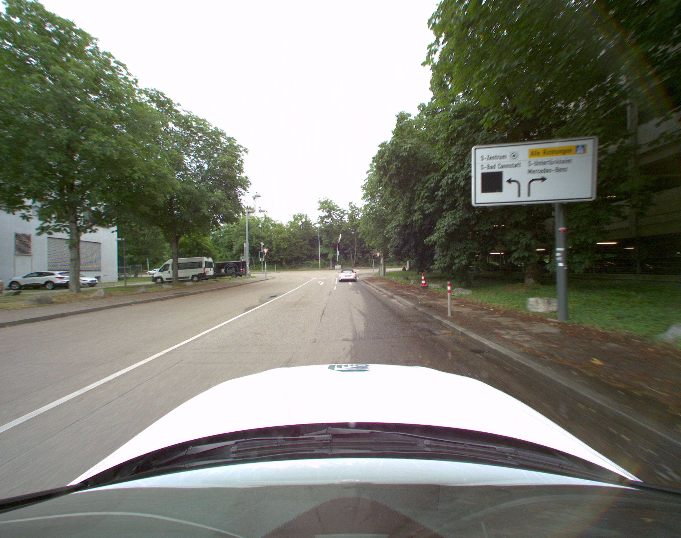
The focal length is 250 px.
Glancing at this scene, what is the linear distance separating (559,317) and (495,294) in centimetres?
432

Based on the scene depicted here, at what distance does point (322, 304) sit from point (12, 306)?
468 inches

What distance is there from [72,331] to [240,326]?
4076mm

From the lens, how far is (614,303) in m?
6.88

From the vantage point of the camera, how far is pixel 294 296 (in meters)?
14.3

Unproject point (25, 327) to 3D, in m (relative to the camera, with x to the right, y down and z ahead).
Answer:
(-8.74, 1.63, 6.96)

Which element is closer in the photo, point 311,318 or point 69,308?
point 311,318

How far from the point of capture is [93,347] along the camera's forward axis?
4987 mm

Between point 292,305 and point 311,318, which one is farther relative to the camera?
point 292,305

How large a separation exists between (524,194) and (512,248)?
17.3 ft

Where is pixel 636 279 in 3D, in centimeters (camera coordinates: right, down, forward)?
(1193, 47, 1045)

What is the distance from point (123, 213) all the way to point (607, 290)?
24035mm

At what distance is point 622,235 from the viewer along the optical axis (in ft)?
36.6

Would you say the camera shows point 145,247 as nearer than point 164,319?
No

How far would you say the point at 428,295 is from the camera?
39.1ft

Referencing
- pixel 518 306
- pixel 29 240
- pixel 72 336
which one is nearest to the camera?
pixel 72 336

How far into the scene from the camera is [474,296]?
10146mm

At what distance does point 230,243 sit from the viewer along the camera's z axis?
6314 centimetres

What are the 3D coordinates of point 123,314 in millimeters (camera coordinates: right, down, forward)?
(-7830, 1631, 8979)

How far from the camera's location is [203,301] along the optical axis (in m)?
12.6

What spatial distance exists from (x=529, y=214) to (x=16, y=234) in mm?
39163

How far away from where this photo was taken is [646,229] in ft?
33.8

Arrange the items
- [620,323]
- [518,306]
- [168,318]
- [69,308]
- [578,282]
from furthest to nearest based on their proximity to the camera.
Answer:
[578,282]
[69,308]
[168,318]
[518,306]
[620,323]
